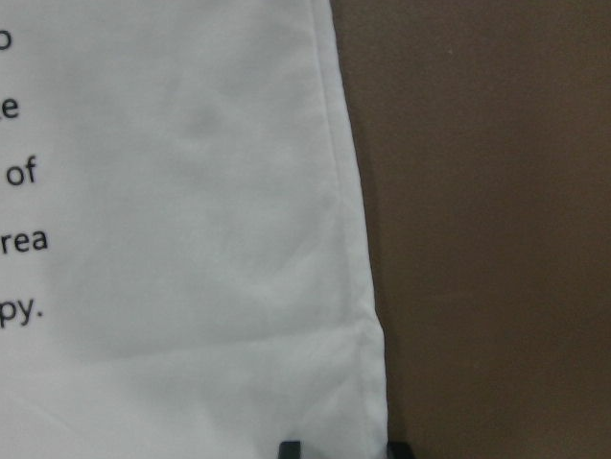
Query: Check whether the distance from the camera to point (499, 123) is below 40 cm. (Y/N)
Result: Y.
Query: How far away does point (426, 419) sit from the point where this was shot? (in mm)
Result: 148 mm.
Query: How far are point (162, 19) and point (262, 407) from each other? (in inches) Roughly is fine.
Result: 5 in.
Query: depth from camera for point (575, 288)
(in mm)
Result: 143 mm.
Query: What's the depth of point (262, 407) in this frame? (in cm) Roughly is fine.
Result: 15 cm.
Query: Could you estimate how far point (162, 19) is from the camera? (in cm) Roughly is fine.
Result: 14 cm.
